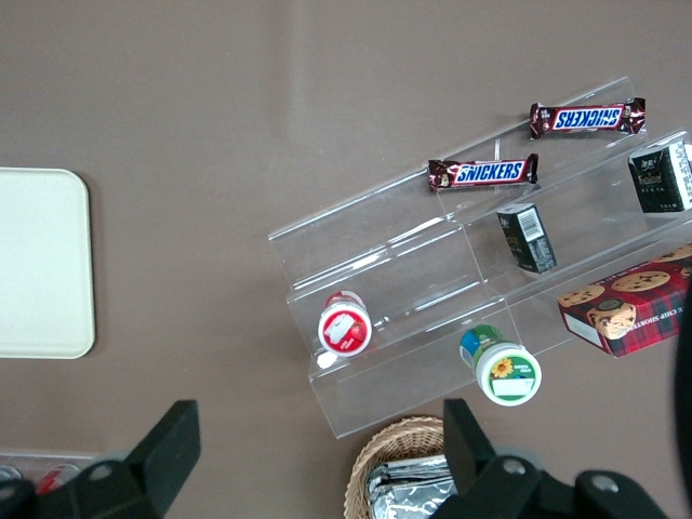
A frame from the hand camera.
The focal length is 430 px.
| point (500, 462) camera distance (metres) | 0.100 |
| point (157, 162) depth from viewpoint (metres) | 0.567 |
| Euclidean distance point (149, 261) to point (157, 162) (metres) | 0.131 |
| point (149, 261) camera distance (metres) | 0.580 |
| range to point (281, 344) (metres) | 0.597 |
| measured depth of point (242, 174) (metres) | 0.570 |
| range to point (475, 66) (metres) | 0.562 |
